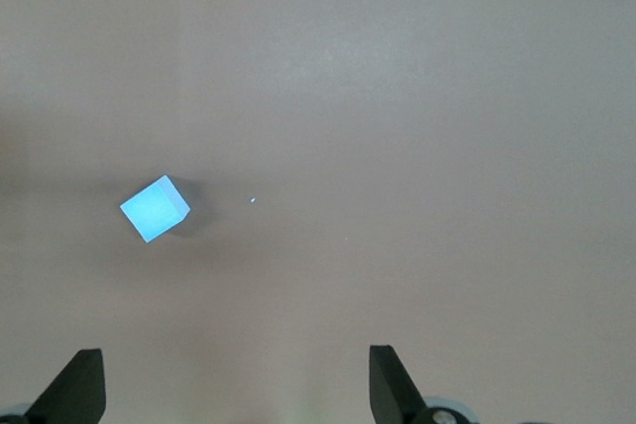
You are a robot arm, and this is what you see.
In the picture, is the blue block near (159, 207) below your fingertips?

no

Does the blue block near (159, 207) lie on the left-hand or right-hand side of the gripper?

left

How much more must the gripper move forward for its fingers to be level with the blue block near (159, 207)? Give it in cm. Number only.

42.0

